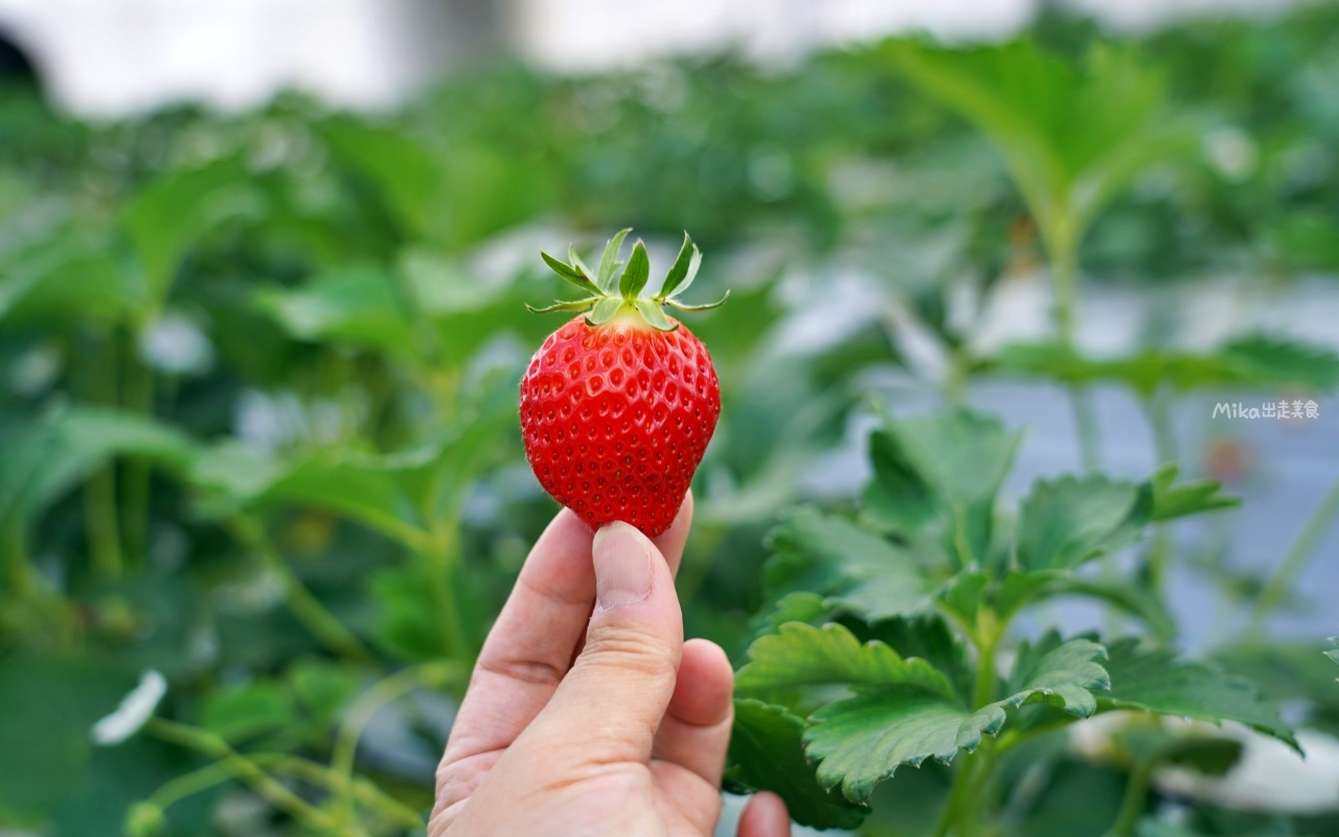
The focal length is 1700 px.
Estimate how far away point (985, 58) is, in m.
0.608
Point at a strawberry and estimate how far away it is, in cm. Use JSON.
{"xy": [620, 393], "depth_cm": 36.9}
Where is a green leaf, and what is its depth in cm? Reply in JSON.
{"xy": [936, 718], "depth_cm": 38.2}
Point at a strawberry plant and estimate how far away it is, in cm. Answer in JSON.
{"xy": [952, 640], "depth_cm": 41.7}
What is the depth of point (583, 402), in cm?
37.0
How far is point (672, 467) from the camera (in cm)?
37.6
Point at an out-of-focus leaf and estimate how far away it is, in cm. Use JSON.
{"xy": [1052, 118], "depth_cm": 63.0}
